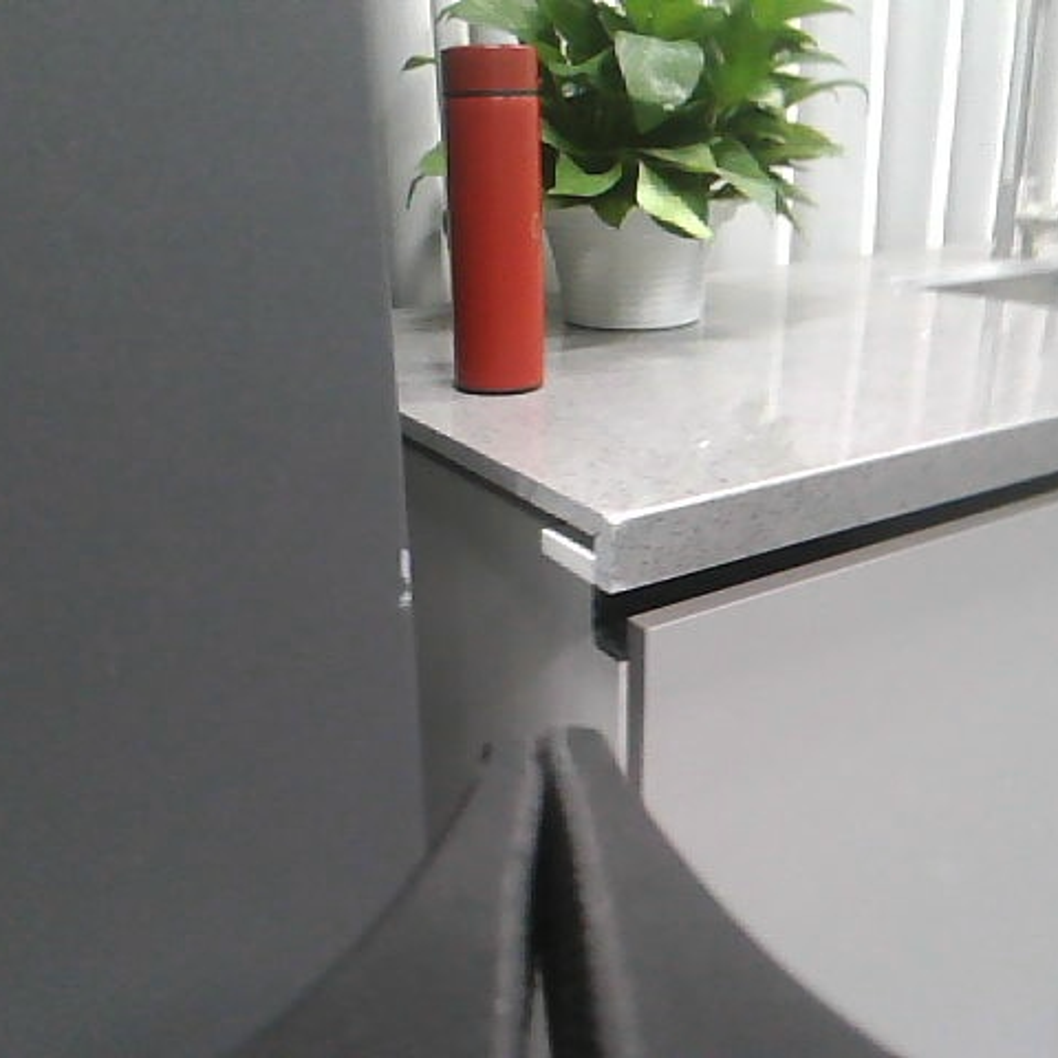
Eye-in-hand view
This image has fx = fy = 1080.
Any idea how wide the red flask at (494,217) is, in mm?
73
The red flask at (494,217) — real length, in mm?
255
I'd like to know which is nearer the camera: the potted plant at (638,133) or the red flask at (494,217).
red flask
